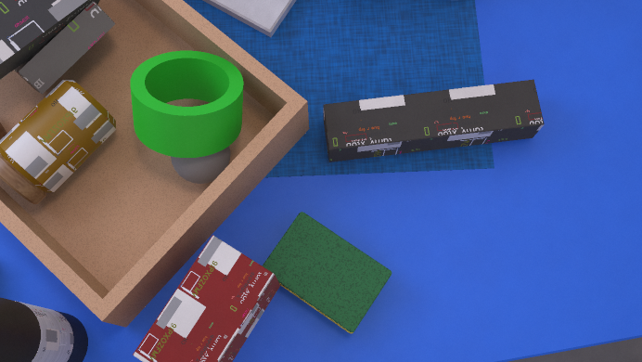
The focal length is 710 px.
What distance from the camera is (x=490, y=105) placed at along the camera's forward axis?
0.674 m

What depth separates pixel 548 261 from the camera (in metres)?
0.677

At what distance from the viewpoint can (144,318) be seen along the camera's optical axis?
0.664 m

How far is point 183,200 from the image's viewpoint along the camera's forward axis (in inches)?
27.19

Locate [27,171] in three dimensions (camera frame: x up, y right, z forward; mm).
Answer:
(9, -266, 634)

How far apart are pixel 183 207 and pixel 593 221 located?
39.6 centimetres

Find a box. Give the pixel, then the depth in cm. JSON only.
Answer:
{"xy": [208, 318], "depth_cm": 58.5}

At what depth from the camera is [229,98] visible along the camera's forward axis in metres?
0.624

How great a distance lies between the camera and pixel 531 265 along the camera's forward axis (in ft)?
2.219

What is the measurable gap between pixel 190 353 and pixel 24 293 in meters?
0.202

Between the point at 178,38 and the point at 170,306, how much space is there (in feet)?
0.970

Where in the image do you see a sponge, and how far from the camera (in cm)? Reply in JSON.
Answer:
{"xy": [327, 272], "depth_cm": 64.9}

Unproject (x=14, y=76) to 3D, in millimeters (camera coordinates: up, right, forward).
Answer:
(109, -319, 726)

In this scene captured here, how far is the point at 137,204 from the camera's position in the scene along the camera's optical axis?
2.263ft

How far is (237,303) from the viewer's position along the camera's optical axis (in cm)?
58.8

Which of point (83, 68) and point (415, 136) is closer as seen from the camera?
point (415, 136)

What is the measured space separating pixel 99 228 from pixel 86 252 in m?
0.025
